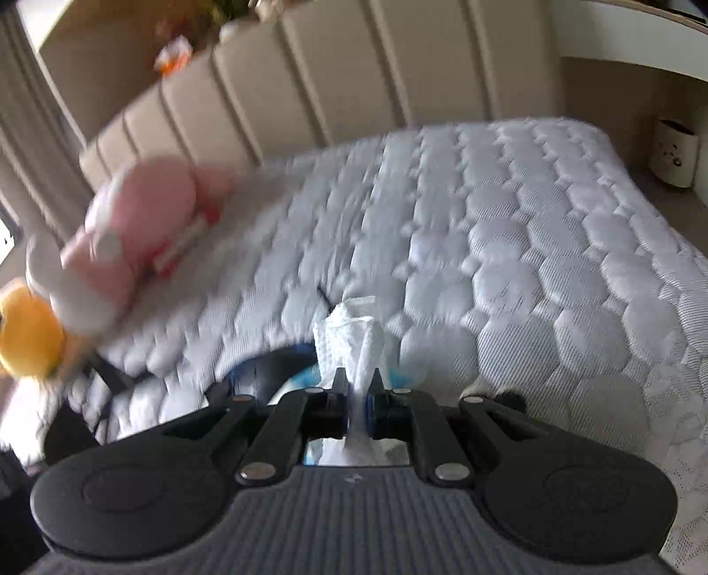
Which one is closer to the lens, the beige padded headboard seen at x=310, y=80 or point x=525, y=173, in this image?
point x=525, y=173
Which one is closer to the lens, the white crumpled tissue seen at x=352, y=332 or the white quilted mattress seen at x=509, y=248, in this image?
the white crumpled tissue
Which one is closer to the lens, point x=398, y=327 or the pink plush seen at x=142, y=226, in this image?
point x=398, y=327
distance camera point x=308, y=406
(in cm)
about 9 cm
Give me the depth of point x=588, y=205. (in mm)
about 326 mm
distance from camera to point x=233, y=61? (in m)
about 0.56 m
